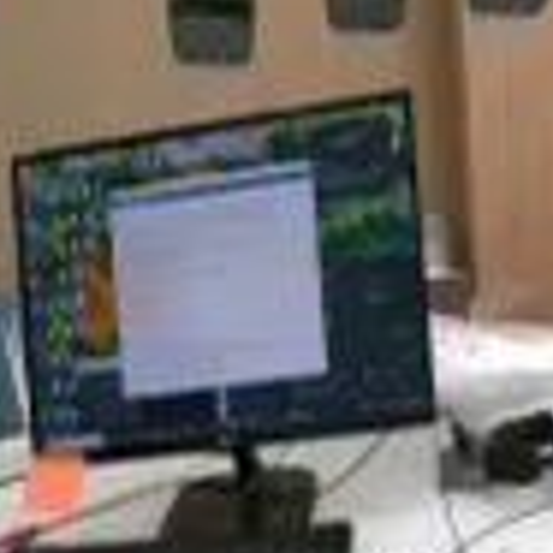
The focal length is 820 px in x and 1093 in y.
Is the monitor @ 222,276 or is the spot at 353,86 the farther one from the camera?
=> the spot at 353,86
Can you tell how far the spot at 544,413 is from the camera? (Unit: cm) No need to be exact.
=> 112cm
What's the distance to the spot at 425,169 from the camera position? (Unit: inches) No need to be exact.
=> 108in
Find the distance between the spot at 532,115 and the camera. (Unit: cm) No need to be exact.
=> 249cm
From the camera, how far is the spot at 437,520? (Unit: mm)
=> 1004mm
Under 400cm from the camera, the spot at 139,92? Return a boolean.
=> true
